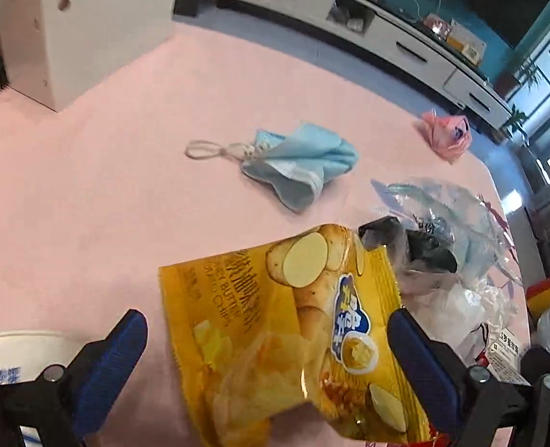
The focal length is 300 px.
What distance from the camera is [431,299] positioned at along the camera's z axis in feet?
0.631

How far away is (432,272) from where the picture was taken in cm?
18.3

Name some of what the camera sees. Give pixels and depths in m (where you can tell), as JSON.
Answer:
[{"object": "yellow chip bag", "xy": [278, 329]}, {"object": "paper cup", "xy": [18, 358]}, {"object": "blue face mask", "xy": [302, 158], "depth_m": 0.208}]

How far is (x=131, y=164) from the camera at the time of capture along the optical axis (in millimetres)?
203

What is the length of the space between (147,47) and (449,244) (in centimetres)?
36.0

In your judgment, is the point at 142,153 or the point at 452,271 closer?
the point at 452,271

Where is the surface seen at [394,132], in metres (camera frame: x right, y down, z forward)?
(0.157, -0.119, 0.356)

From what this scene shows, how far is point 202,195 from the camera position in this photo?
0.211m

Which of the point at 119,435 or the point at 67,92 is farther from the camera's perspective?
the point at 67,92

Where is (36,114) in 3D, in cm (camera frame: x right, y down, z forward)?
(-21.8, -10.2, 19.3)

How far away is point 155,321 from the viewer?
157 millimetres

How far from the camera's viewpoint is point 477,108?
5.231 feet

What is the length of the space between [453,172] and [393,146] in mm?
122

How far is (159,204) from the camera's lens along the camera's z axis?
19.5 cm

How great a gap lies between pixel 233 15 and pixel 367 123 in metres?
1.505

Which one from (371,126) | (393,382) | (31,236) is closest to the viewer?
(393,382)

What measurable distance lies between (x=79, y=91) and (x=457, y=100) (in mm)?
2082

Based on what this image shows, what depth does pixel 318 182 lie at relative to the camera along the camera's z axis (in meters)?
0.203
